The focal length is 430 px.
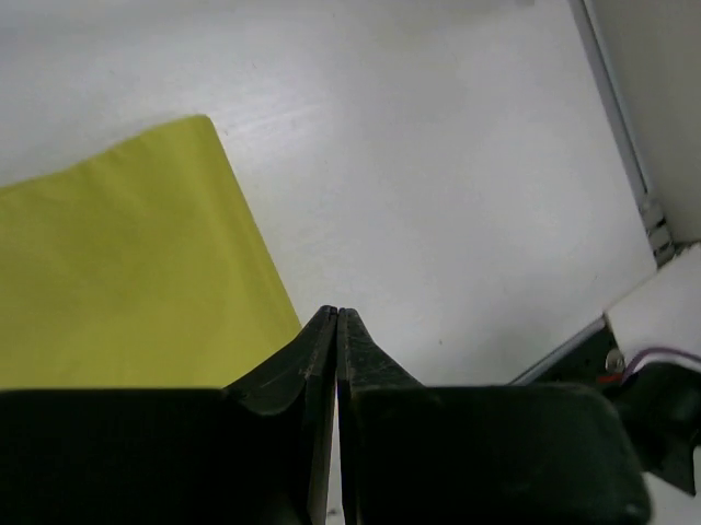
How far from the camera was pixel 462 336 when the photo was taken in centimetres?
39.6

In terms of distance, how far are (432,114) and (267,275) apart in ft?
0.711

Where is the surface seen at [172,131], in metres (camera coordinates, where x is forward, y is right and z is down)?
(0.271, -0.115, -0.087)

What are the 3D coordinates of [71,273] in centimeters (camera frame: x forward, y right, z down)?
(26.5, -17.6, 0.3)

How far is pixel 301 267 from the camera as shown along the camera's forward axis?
341mm

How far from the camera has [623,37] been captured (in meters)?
0.504

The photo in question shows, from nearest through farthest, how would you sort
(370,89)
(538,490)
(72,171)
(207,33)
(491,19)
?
(538,490)
(72,171)
(207,33)
(370,89)
(491,19)

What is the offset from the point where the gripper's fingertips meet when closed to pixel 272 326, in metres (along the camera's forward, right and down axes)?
(0.154, -0.052, 0.025)

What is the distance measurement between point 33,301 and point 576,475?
12.34 inches

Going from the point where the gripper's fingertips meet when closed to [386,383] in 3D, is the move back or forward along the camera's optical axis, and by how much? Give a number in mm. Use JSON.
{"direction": "back", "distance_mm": 70}

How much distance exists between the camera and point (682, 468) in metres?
0.295

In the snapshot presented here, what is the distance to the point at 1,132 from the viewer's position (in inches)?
10.57

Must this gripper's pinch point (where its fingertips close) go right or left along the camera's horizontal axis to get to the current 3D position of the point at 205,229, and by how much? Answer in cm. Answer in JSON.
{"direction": "left", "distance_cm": 9.1}

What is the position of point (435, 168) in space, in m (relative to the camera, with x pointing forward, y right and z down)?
(0.392, 0.075, -0.091)

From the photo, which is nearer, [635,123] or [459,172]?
[459,172]

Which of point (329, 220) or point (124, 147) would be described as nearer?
point (124, 147)

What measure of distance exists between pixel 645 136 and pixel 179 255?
56.3 centimetres

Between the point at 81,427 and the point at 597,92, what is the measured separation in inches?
22.69

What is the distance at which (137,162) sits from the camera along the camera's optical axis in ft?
0.875

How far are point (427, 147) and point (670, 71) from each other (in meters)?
0.329

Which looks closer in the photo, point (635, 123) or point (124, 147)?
point (124, 147)

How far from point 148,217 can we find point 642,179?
0.560m

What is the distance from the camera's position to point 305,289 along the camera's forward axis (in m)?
0.341

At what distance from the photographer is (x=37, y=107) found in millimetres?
276

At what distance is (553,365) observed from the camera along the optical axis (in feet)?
1.422

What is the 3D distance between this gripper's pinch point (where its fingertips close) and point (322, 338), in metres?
0.041

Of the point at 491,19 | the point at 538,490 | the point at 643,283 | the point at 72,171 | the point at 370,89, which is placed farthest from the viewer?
the point at 643,283
